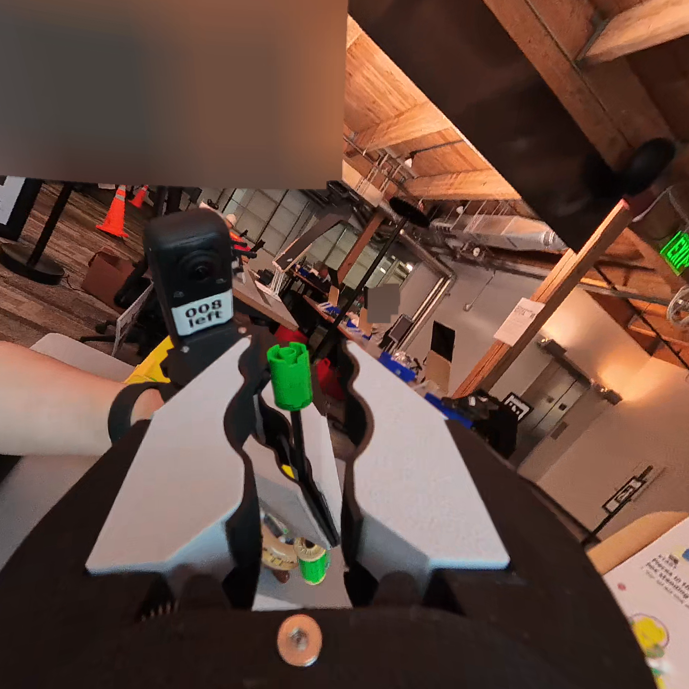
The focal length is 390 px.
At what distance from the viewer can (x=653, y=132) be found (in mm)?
3382

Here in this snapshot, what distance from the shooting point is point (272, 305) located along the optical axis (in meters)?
1.942

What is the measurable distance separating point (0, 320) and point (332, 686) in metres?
2.419

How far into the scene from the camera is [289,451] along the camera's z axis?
0.208 metres

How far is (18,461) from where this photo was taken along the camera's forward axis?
353 millimetres

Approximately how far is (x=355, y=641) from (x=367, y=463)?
0.117 ft

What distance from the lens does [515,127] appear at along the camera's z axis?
2999 millimetres

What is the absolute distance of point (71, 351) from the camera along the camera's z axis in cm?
59.0

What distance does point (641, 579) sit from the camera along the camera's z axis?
40.2 centimetres

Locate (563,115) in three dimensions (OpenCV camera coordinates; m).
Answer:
(1.516, -1.603, 3.085)

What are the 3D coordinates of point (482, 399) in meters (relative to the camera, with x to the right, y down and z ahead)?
(0.781, 0.347, 2.348)

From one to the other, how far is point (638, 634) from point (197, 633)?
19.47 inches

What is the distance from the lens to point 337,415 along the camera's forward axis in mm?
3798

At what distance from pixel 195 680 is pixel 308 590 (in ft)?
1.624

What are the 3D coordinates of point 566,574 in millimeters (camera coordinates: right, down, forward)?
(34, 37, 63)

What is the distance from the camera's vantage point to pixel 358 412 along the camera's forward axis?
10.0cm
